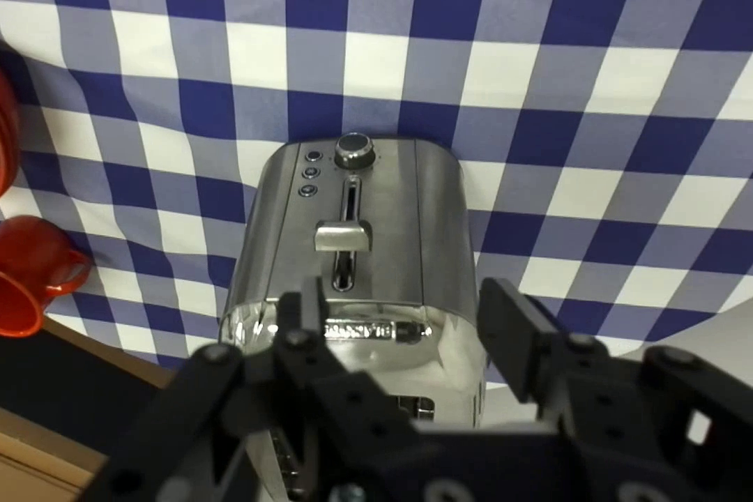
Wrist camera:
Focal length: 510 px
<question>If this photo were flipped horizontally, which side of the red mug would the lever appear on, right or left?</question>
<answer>left</answer>
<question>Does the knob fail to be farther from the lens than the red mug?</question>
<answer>yes</answer>
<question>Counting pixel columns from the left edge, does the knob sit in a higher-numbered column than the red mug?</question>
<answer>yes</answer>
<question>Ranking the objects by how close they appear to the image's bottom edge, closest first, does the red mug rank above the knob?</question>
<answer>yes</answer>
